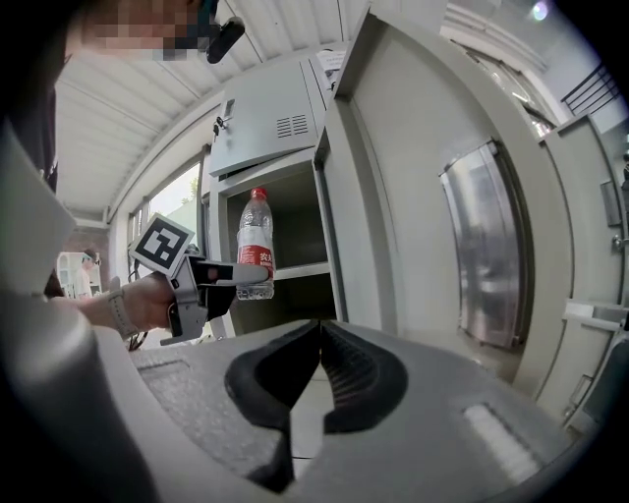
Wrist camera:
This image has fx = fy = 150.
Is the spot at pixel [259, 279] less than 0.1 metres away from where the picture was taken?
no
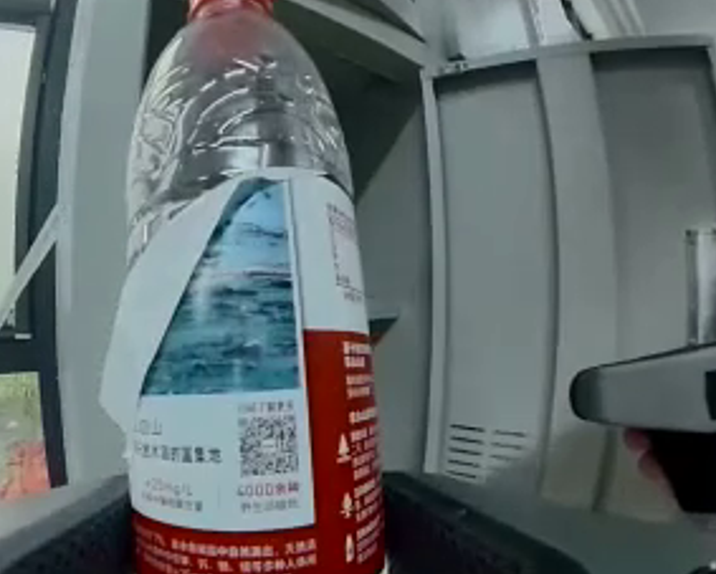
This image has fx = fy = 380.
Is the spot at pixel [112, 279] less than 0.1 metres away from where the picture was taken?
no
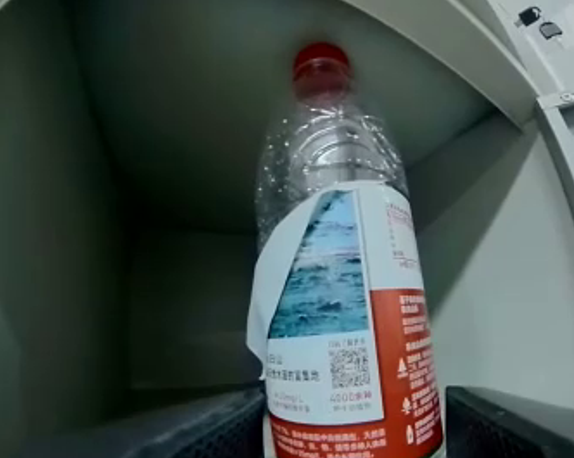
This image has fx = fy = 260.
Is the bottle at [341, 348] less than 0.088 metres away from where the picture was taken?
yes
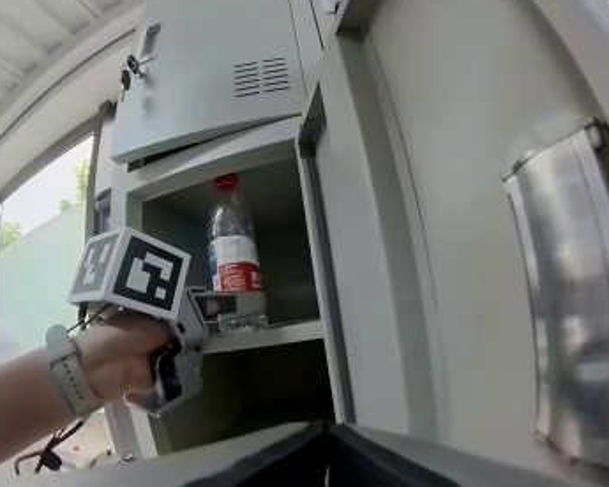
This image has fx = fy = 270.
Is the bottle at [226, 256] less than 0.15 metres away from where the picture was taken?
no
